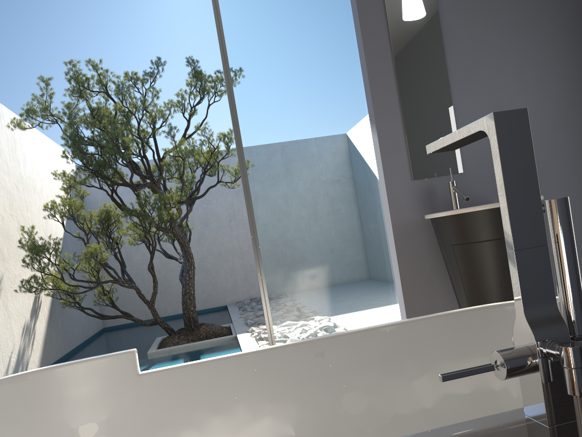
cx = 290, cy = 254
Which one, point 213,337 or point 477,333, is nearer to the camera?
point 477,333

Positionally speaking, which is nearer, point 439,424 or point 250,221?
point 439,424

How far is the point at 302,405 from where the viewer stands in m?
1.55

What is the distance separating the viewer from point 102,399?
146cm

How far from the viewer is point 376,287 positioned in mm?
3355

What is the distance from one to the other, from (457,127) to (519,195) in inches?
112

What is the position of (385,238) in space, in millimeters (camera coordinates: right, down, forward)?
(633, -109, 3365)

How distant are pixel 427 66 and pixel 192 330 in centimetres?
401

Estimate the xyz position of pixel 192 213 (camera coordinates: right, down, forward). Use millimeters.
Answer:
(-1749, -743, 8917)

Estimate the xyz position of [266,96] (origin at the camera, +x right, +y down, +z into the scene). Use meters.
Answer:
(-0.16, -1.02, 3.23)

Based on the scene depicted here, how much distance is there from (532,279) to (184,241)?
5.62 metres

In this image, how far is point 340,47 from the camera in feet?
10.9

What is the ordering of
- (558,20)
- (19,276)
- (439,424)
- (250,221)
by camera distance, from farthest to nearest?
(19,276), (558,20), (250,221), (439,424)

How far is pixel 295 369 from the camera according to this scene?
1558mm

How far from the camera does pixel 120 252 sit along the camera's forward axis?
628 cm

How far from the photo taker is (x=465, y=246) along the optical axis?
8.96ft

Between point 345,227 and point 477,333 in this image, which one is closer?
point 477,333

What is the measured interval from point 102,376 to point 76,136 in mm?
3850

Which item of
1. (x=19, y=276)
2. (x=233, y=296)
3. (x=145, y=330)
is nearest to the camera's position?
(x=19, y=276)

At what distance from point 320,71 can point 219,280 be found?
6.12 m

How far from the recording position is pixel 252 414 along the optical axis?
1528 millimetres

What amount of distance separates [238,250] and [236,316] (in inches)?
79.5

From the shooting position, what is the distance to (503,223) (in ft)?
2.34
